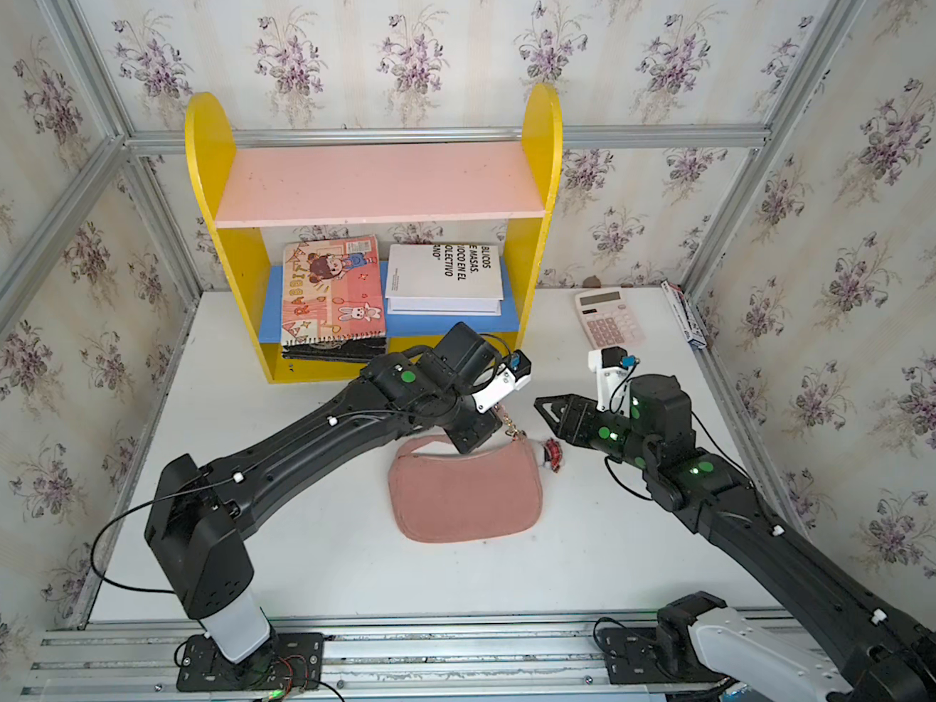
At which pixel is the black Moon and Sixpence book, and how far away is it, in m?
(315, 350), 1.082 m
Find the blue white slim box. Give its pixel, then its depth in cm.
(683, 308), 120.0 cm
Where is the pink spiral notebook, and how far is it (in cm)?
(333, 291), 102.1 cm
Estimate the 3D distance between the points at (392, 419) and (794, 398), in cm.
83.5
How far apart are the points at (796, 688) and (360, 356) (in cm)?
81.0
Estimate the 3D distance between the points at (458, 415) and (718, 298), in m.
0.850
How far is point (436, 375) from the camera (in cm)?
59.0
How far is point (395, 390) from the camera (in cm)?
54.3
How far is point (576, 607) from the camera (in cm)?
80.2
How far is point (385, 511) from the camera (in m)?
0.885
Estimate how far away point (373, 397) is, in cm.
52.5
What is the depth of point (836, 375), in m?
0.869
